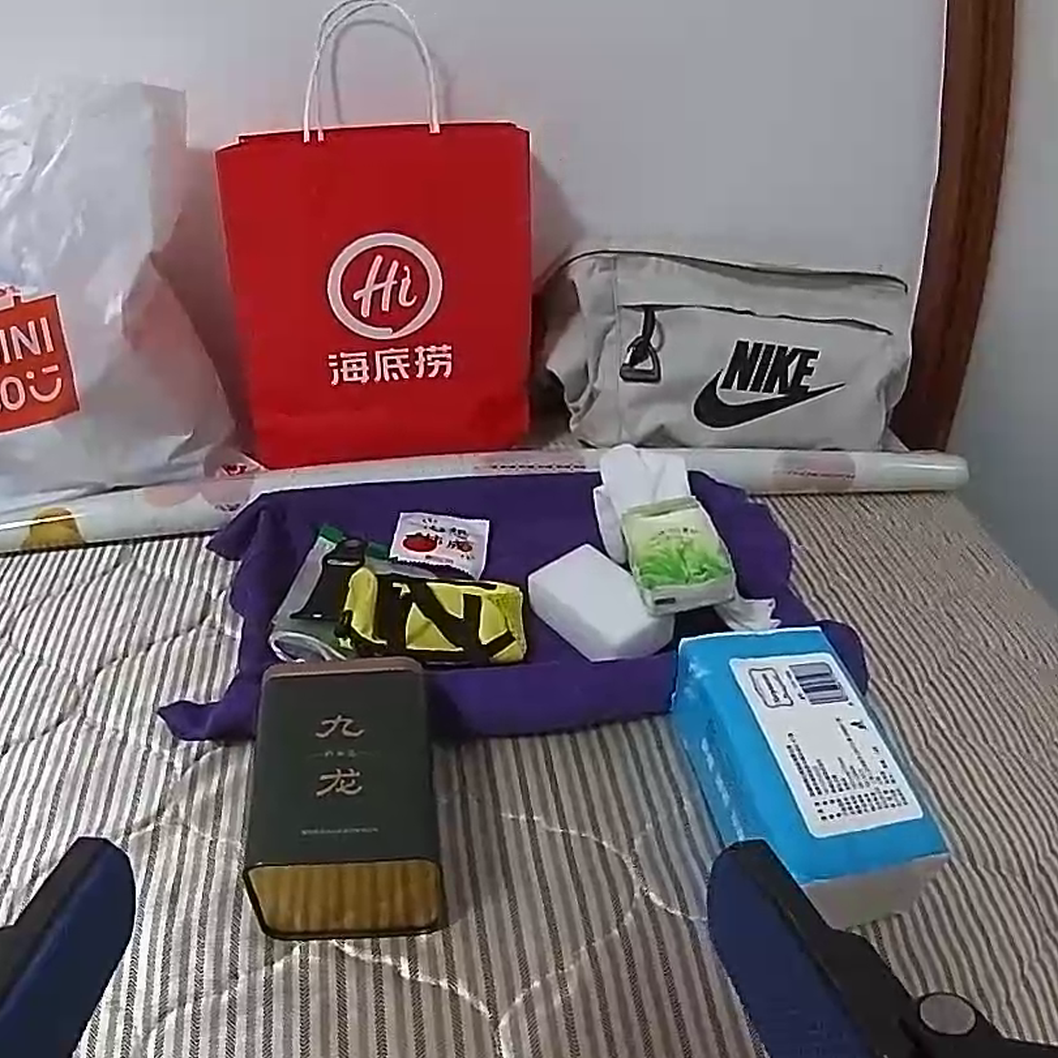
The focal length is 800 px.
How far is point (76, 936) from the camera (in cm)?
9.0
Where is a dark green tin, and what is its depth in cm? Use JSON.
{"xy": [345, 809], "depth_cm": 32.2}
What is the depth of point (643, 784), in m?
0.407
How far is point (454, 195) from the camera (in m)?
0.521
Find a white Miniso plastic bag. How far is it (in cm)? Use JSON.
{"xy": [45, 313], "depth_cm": 48.4}
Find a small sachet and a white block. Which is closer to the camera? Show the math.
Small sachet: at (438, 542), depth ≈ 54.9 cm
White block: at (592, 607), depth ≈ 45.9 cm
Compare the depths: 45.9 < 54.9
Closer to the camera: white block
